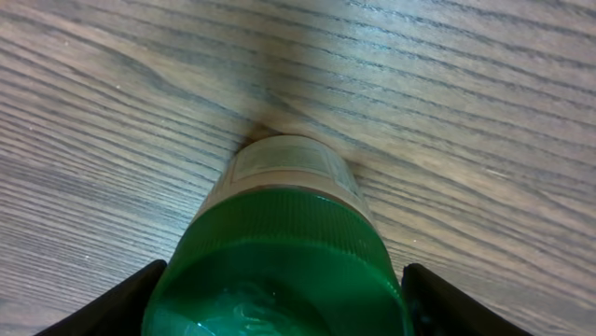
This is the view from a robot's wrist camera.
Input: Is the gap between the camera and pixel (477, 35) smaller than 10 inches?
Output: yep
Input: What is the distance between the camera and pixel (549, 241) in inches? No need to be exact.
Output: 6 inches
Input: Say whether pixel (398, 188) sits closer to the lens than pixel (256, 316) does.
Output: nope
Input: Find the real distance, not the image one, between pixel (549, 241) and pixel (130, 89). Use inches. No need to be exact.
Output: 9 inches
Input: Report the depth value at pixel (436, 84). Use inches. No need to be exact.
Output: 5 inches
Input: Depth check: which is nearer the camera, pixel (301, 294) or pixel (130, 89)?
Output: pixel (301, 294)
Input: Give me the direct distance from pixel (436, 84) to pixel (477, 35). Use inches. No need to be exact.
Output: 1 inch
